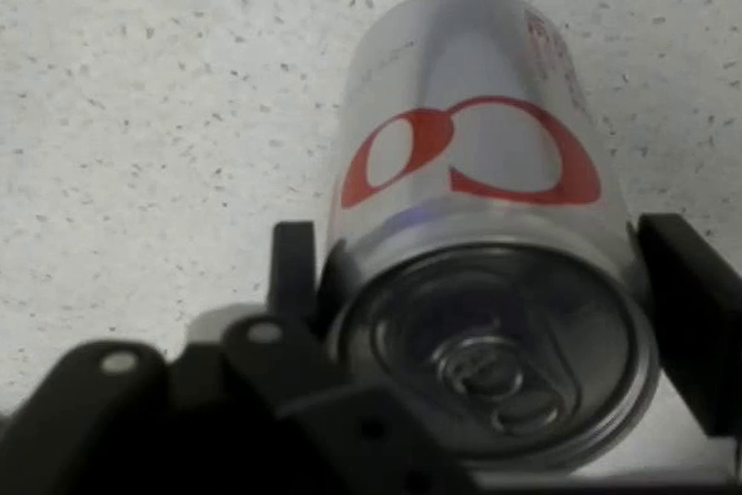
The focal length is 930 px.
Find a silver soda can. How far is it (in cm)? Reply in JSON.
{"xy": [483, 268], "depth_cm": 14.3}
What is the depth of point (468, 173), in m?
0.153
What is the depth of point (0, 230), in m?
0.314
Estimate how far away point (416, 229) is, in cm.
14.5
